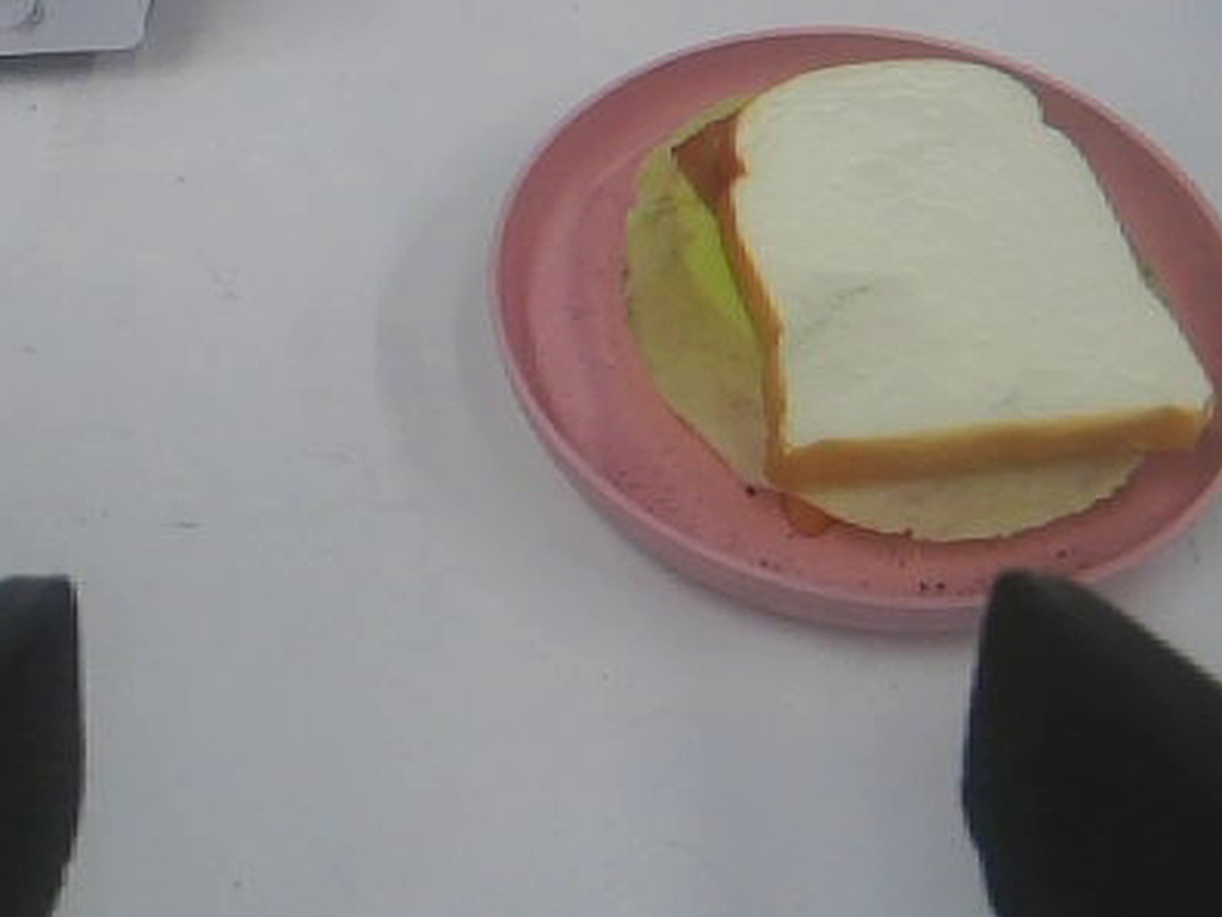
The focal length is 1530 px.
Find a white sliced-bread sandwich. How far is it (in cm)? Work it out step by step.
Position in the image: (955, 315)
Edge pixels: (755, 327), (1120, 225)
Size in the image = √((1120 - 755)² + (327 - 225)²) = 379 px
Actual size ≈ 10.5 cm
Distance = focal length · actual size / size in the image = 1530 · 10.5 / 379 = 42.4 cm
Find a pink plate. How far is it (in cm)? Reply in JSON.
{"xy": [580, 376], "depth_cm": 44.0}
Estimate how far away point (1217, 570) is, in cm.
40.7
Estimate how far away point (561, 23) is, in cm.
55.0
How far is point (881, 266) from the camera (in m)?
0.409
